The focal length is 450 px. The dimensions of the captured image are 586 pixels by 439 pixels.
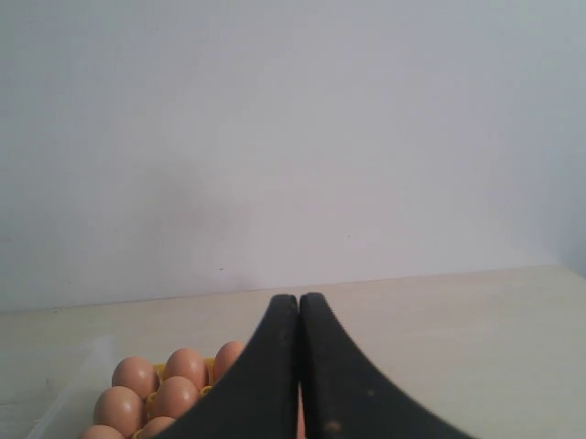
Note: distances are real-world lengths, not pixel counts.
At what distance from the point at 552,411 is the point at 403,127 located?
395 millimetres

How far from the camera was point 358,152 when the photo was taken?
26.45 inches

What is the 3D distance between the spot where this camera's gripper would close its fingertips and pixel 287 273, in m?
0.614

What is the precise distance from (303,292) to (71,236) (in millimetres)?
371

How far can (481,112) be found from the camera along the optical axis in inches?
25.87

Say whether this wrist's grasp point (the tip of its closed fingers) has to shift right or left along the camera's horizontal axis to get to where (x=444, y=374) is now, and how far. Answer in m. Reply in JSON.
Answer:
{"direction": "right", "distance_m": 0.163}

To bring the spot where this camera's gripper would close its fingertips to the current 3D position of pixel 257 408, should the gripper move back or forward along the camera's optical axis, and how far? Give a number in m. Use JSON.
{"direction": "back", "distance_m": 0.052}

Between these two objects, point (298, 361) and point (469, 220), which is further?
point (469, 220)

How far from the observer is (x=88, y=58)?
2.060ft

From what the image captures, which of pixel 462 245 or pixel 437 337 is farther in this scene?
pixel 462 245

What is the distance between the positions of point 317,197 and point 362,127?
4.88 inches

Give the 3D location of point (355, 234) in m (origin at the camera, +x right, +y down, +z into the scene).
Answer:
(0.101, 0.051, 0.711)

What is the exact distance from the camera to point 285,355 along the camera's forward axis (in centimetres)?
8.6

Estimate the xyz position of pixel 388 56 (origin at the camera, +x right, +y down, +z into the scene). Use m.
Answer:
(0.135, -0.204, 0.632)

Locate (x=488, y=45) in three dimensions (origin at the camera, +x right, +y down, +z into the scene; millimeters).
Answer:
(272, -218, 631)

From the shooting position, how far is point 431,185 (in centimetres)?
68.9

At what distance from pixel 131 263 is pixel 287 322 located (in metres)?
0.676

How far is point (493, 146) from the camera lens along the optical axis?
67.3cm

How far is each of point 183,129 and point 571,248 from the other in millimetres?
631

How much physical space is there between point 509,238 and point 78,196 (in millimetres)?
669

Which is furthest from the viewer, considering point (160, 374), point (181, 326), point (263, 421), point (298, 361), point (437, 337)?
point (181, 326)

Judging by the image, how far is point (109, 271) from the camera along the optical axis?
28.52 inches

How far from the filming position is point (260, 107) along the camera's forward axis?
0.650m

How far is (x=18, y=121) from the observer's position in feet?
2.138

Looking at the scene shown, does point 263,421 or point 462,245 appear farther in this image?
point 462,245

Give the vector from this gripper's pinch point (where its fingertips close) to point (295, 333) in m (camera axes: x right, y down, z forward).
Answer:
(-0.001, -0.006, -0.024)

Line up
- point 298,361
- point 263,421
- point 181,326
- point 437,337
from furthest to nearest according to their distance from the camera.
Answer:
1. point 181,326
2. point 437,337
3. point 298,361
4. point 263,421
